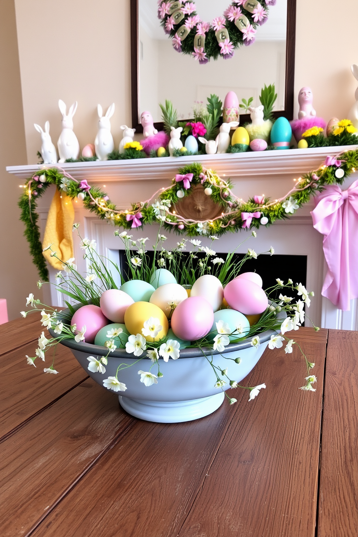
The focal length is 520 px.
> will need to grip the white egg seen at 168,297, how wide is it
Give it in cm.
about 5.4 centimeters
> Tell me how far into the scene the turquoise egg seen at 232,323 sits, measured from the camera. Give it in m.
about 0.729 meters
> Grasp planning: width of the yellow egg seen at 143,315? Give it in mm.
about 62 millimeters
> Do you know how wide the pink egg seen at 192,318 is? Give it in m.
about 0.054 meters
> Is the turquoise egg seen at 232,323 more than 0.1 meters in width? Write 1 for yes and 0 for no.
0
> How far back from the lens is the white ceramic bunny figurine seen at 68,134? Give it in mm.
about 2237 millimeters
